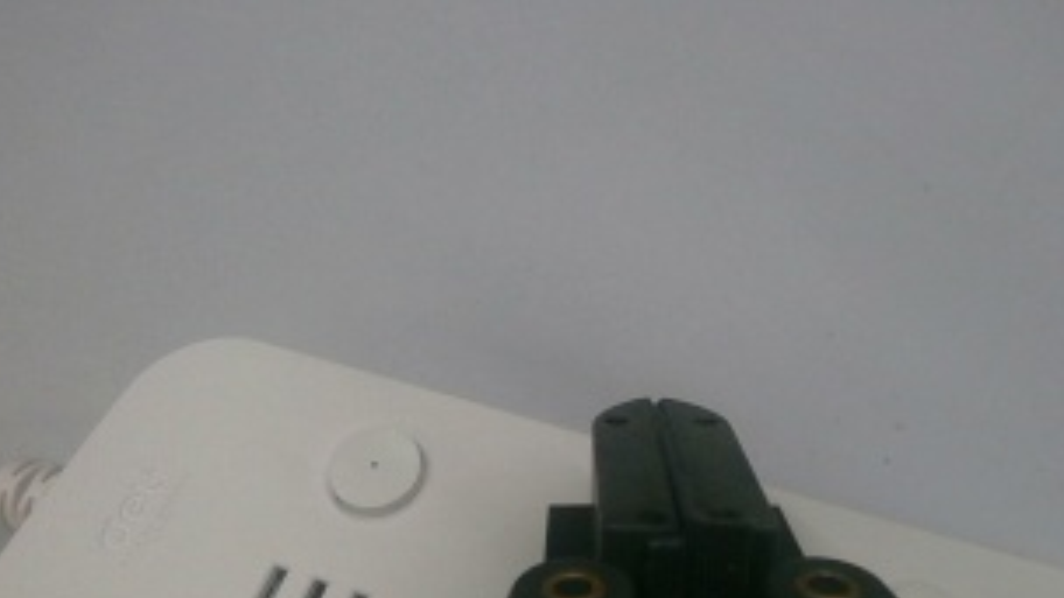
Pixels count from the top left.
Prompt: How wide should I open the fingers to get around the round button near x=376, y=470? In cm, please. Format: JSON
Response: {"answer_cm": 1.4}

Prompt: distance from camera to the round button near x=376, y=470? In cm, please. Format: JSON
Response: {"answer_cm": 11.6}

